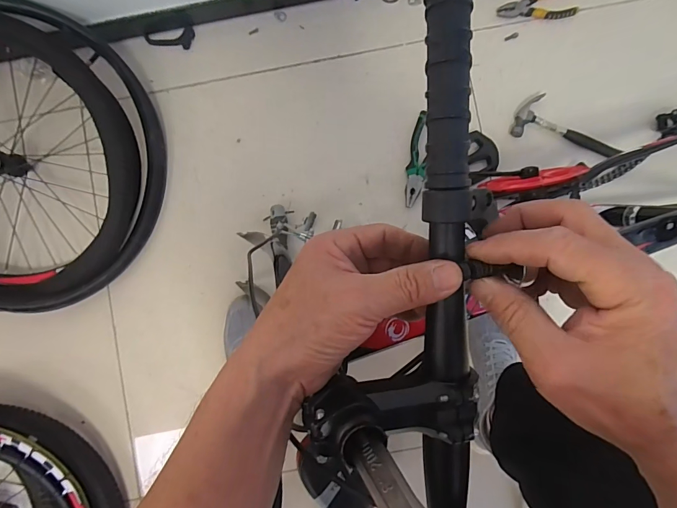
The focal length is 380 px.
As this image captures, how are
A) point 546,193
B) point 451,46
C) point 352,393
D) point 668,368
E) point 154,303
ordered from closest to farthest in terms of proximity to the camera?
point 668,368, point 451,46, point 352,393, point 546,193, point 154,303

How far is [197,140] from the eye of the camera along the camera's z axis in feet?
2.559

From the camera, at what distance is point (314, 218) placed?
0.755m

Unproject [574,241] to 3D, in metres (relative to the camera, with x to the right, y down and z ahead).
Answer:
(0.118, -0.006, 0.191)

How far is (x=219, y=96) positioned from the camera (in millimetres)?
780

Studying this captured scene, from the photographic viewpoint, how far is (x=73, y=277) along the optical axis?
76.7cm

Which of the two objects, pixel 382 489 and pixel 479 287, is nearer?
pixel 382 489

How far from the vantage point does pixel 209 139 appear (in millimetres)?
779

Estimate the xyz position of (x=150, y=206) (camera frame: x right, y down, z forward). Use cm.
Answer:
(-38.6, -9.7, 78.5)

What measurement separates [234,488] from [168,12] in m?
0.871

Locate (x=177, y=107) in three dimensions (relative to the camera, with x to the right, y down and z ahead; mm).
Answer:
(-329, -300, 782)

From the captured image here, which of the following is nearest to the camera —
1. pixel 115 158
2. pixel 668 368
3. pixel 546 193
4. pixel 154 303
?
pixel 668 368

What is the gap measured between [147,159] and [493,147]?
69.1cm

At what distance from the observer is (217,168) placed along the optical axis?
785mm

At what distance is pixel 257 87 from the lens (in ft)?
2.567

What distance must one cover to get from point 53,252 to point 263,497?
82.5 centimetres

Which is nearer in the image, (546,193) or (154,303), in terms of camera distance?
(546,193)

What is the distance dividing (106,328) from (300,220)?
469mm

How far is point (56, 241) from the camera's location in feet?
2.666

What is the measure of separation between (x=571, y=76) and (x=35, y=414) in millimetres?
1299

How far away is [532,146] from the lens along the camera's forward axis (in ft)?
2.487

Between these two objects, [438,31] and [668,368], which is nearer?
[668,368]

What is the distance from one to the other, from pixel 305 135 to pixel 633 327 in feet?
2.293
